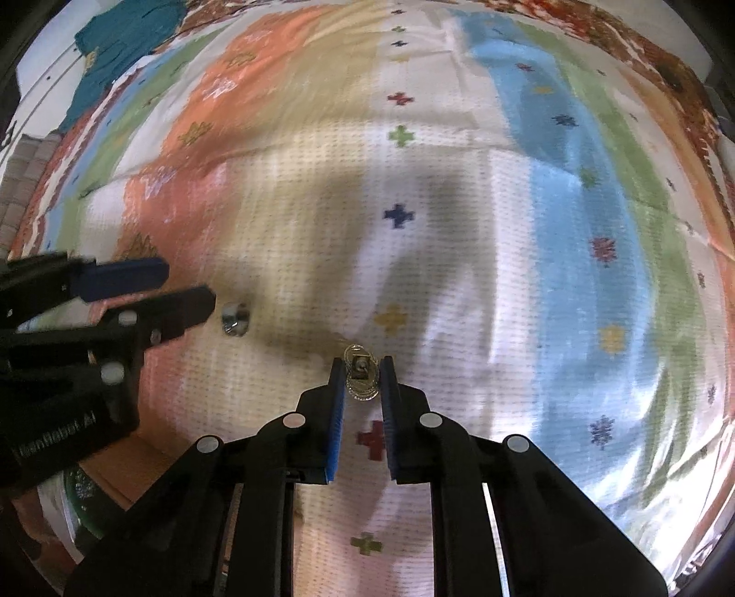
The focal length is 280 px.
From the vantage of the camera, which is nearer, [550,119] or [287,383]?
[287,383]

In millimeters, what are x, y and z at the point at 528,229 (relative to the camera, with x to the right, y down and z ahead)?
(92, -41, 140)

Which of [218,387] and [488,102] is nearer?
[218,387]

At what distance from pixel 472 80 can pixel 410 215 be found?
16.5 cm

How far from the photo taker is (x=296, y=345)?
0.14 metres

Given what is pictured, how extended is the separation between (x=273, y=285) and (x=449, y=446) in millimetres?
119

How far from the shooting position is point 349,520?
108 mm

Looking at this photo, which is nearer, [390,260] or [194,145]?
[390,260]

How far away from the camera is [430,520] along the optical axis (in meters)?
0.10

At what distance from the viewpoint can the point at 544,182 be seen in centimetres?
14.5

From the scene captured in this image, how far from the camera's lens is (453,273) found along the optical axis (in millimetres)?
138

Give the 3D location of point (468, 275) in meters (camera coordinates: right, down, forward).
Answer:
(0.051, -0.013, 0.137)

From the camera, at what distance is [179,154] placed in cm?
18.4

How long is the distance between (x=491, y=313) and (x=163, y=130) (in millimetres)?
339

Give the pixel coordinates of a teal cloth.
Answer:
(128, 41)

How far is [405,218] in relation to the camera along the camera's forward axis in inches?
5.80

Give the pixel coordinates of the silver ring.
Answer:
(235,318)

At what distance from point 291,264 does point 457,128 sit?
13.9 cm

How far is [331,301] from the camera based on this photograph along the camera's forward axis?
141mm
